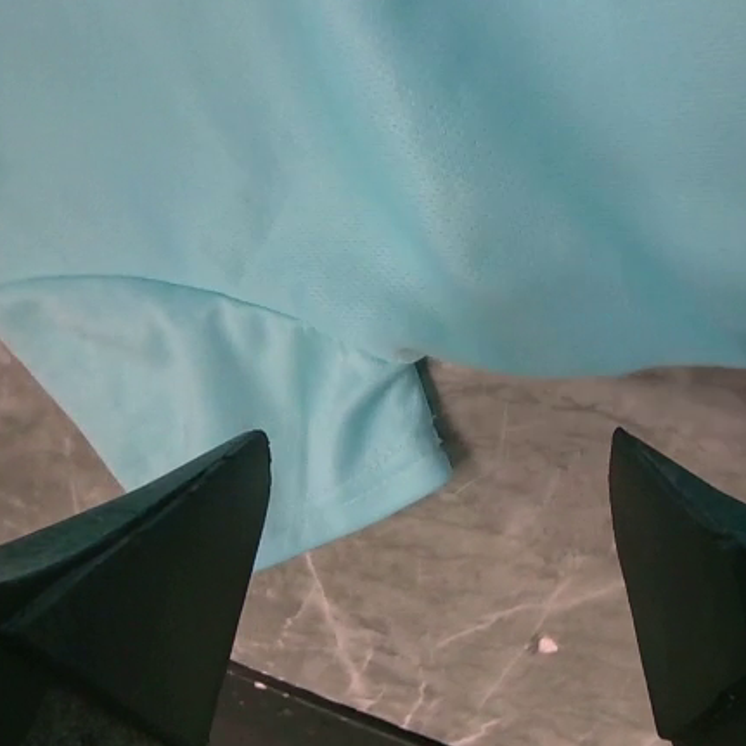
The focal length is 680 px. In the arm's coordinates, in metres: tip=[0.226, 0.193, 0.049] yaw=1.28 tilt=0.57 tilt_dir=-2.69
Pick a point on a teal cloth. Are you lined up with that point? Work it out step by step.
Teal cloth: at (229, 186)
Where the gripper would land: (502, 371)
Offset right in the image ≈ -0.082 m
Offset up in the image ≈ 0.043 m
Image right, in the arm's axes = (cos(yaw), sin(yaw)) = (cos(1.28), sin(1.28)) = (0.287, 0.958)
Image up, in the arm's axes = (-sin(yaw), cos(yaw)) = (-0.958, 0.287)
Move = offset right × image right + offset up × image up = -0.082 × (0.287, 0.958) + 0.043 × (-0.958, 0.287) = (-0.065, -0.066) m
Goal = tip + move = (0.226, 0.193) + (-0.065, -0.066) = (0.161, 0.127) m
Length of the move = √((-0.065)² + (-0.066)²) = 0.093 m
Lined up (within 0.02 m)? 0.093 ≥ 0.02, so no
